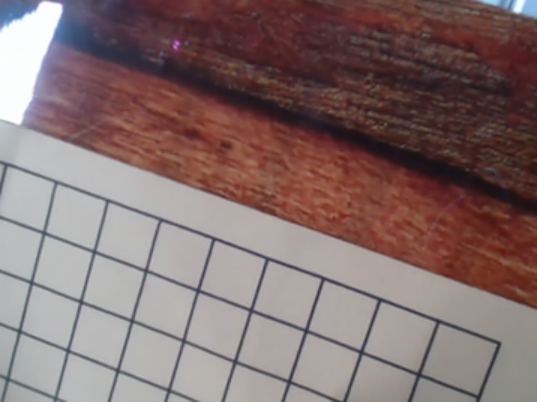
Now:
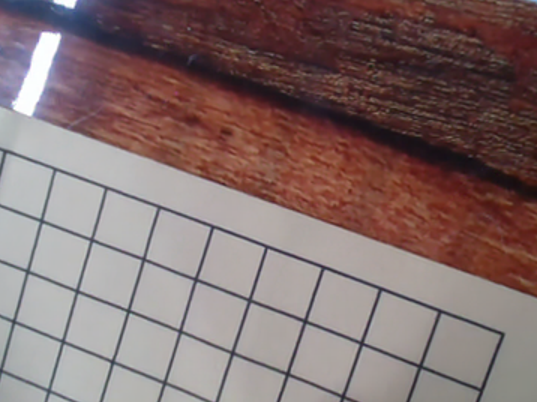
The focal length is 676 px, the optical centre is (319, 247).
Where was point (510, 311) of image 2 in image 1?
[507, 321]
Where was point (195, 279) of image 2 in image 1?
[197, 290]
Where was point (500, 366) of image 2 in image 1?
[496, 374]
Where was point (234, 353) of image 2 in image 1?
[237, 362]
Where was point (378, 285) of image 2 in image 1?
[377, 296]
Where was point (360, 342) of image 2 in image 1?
[360, 351]
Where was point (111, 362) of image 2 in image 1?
[116, 370]
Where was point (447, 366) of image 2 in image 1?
[445, 374]
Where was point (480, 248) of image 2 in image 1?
[478, 260]
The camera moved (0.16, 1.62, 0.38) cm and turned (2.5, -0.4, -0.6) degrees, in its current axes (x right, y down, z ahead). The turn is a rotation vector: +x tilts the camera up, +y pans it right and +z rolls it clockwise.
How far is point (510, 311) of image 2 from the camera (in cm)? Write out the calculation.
Match in image 1: (507, 321)
Lens distortion: small
Without the rotation = (507, 321) rotated by (-2.5, 0.4, 0.6) degrees = (512, 353)
Parallax in y = 353 - 311 = 42 px
Pixels from centre = 353 - 247 = 106 px
Depth = (focal length * move down - pixels from centre * move ahead) / parallax = (676 * 1.62 - 106 * 0.38) / 42 = (1095.12 - 40.28) / 42 = 1054.84 / 42 = 25.1 cm
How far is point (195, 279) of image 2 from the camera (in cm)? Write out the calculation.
Match in image 1: (197, 290)
Lens distortion: small
Without the rotation = (197, 290) rotated by (-2.5, 0.4, 0.6) degrees = (201, 318)
Parallax in y = 318 - 279 = 39 px
Pixels from centre = 318 - 247 = 71 px
Depth = (focal length * move down - pixels from centre * move ahead) / parallax = (676 * 1.62 - 71 * 0.38) / 39 = (1095.12 - 26.98) / 39 = 1068.14 / 39 = 27.4 cm
